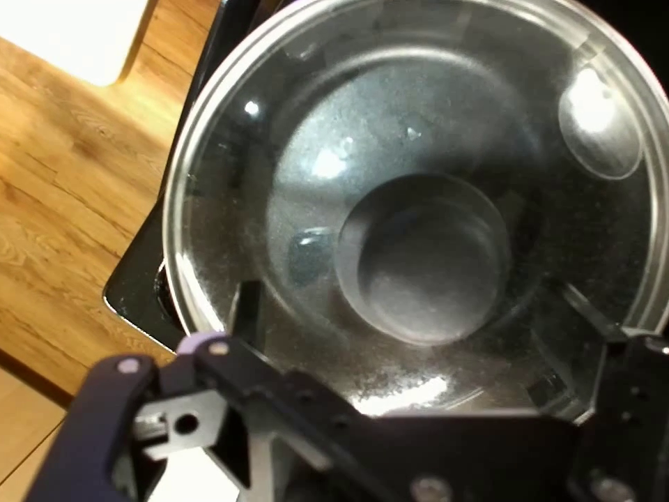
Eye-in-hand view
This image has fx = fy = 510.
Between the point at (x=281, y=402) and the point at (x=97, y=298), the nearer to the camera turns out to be the point at (x=281, y=402).
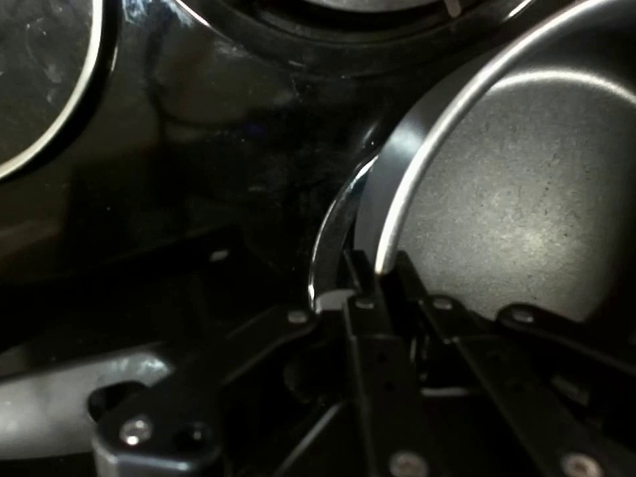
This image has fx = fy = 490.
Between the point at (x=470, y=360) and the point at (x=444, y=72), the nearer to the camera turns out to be the point at (x=470, y=360).
